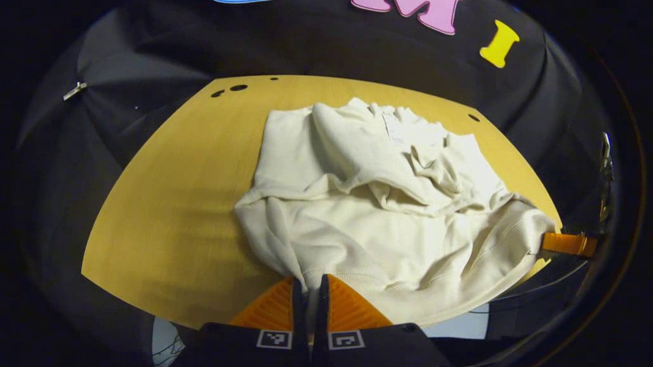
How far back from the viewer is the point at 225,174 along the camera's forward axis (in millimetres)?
272

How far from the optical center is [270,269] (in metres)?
0.185

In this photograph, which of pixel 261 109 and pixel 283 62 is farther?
pixel 283 62

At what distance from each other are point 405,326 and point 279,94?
22.92 inches

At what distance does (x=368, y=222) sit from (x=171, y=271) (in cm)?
24.3

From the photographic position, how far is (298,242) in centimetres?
17.6

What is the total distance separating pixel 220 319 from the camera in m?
0.134

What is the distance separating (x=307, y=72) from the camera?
2.004 feet

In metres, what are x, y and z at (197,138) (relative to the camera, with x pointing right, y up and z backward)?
(-0.252, 0.104, -0.332)

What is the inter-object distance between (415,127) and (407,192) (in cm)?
26.4

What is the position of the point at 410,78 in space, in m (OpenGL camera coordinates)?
(0.298, 0.416, -0.577)

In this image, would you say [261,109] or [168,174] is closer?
[168,174]

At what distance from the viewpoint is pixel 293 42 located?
0.473m

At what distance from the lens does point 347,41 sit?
461 mm

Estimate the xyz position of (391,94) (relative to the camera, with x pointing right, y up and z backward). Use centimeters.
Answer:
(21.5, 33.0, -57.9)

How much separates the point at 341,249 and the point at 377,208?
0.311 ft

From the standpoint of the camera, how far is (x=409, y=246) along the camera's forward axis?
0.209 m

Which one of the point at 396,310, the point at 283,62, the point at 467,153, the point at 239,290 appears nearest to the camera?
the point at 396,310

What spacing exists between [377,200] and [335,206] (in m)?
0.055

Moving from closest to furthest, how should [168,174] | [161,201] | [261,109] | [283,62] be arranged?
[161,201] < [168,174] < [261,109] < [283,62]

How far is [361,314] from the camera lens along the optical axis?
81 millimetres

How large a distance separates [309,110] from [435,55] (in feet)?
1.598
